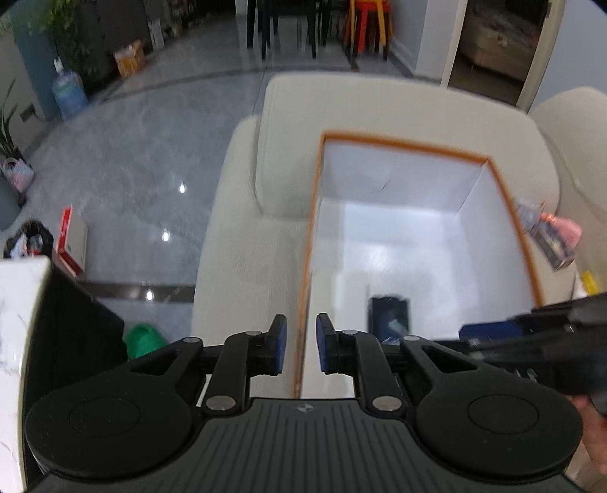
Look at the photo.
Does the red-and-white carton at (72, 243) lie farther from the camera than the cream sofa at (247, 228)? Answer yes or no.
yes

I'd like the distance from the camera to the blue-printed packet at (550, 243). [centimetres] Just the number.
34

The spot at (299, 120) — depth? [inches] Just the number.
16

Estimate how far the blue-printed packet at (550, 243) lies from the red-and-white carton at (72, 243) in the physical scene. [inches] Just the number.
51

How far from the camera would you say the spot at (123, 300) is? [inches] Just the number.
29

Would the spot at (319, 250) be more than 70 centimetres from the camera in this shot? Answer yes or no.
no

